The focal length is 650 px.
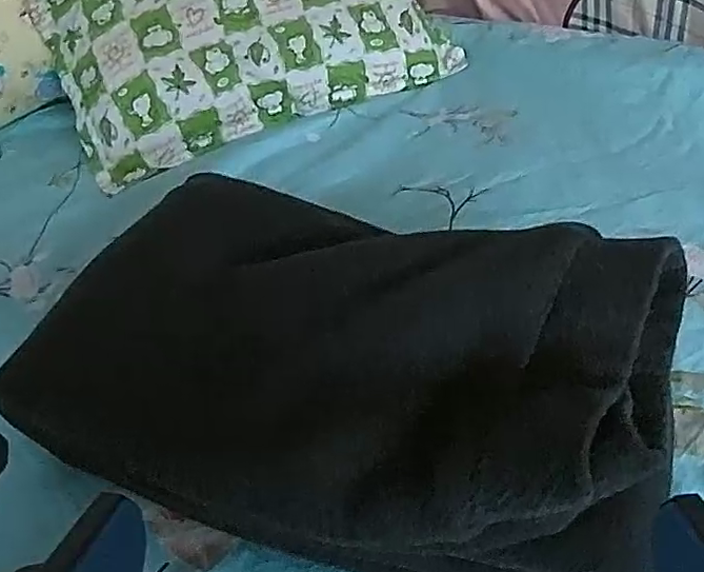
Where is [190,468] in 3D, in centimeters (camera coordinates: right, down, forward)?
(-5.2, 5.7, 19.6)

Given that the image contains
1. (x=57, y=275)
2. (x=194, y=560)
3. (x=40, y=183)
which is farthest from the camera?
(x=40, y=183)

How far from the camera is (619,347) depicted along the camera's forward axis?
0.174 m

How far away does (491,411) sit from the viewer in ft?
0.562

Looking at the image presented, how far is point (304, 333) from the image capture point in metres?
0.212

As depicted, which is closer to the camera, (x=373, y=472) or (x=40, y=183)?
(x=373, y=472)

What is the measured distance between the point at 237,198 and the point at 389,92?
0.308 m

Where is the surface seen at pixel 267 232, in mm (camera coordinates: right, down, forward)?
(-35, -22, 265)

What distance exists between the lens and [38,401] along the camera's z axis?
227 millimetres

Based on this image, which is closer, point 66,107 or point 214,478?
point 214,478

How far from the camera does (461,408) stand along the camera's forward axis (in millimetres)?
177

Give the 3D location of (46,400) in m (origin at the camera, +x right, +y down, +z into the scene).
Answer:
(-0.118, 0.043, 0.226)

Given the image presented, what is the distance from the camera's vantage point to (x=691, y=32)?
45.6 cm

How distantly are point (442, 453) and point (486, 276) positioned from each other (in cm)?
5.9

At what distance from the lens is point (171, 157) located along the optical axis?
495 mm

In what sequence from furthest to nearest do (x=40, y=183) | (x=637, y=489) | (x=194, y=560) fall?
(x=40, y=183), (x=194, y=560), (x=637, y=489)

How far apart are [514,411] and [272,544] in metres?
0.094

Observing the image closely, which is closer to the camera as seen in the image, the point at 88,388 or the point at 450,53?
the point at 88,388

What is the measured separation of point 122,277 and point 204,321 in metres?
0.055

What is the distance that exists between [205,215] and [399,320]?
0.400 feet

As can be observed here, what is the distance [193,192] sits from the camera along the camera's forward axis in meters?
0.298

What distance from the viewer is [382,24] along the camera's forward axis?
535 mm

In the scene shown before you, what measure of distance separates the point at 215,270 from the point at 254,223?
0.031 m
